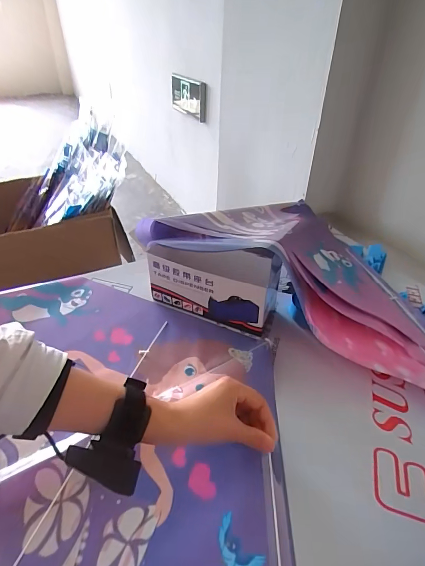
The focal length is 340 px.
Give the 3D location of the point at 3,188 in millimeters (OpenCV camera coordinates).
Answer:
(-784, -353, 1264)

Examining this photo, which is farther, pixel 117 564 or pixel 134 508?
pixel 134 508

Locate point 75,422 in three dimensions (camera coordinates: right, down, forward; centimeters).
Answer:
(-12.8, 13.1, 31.7)

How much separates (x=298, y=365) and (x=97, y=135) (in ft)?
3.279

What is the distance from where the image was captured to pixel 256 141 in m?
1.516

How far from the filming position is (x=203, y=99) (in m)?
1.387

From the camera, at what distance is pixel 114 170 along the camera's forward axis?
1.019 m

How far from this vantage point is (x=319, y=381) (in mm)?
508

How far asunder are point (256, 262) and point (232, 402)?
0.831ft

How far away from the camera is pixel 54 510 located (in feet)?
1.149

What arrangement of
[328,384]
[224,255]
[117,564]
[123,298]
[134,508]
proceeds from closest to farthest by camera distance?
[117,564] < [134,508] < [328,384] < [224,255] < [123,298]

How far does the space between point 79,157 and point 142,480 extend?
1.053m

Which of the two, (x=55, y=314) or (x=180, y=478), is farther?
(x=55, y=314)

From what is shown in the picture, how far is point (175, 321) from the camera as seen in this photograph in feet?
1.906

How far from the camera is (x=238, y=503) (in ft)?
1.169

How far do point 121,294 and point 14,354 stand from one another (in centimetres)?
35.3

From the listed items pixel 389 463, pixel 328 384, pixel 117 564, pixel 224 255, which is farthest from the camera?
pixel 224 255

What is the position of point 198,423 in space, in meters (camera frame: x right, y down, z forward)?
(-0.014, 0.141, 0.338)

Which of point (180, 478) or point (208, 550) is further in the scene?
point (180, 478)

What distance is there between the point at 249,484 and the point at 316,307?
0.792 feet

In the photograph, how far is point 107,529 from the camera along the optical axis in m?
0.337

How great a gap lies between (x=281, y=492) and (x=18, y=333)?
31.2cm

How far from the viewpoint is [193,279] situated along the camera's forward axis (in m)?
0.530
